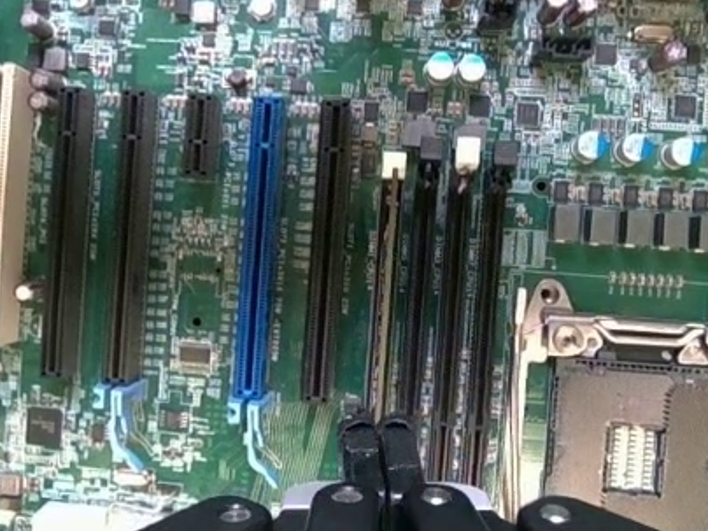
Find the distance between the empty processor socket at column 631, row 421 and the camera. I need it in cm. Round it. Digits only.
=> 21
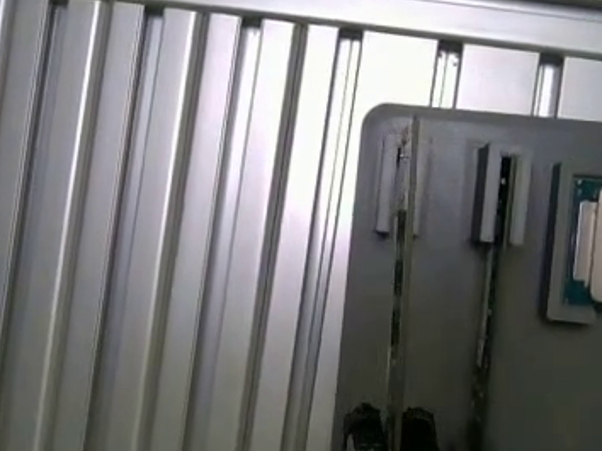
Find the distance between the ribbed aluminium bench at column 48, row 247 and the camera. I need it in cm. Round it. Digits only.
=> 28
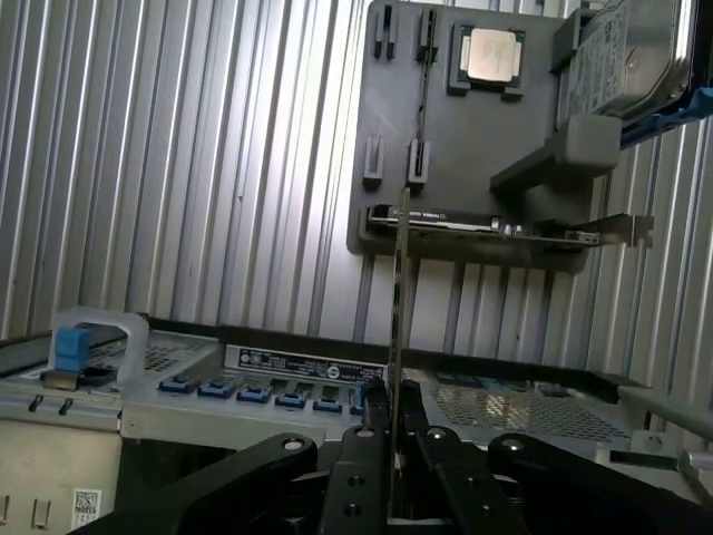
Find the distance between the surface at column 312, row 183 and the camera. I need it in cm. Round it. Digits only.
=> 37
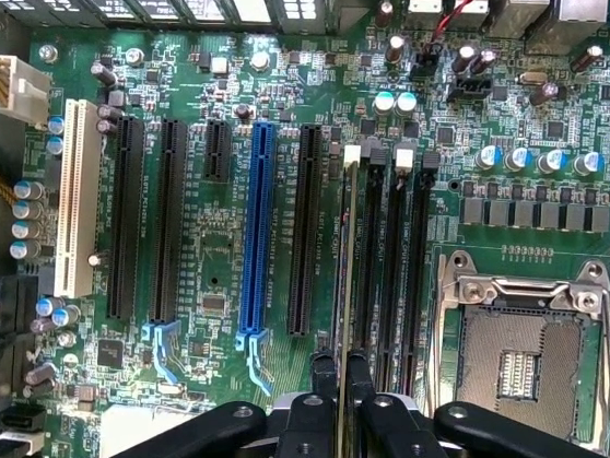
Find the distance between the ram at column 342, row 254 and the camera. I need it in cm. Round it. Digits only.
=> 19
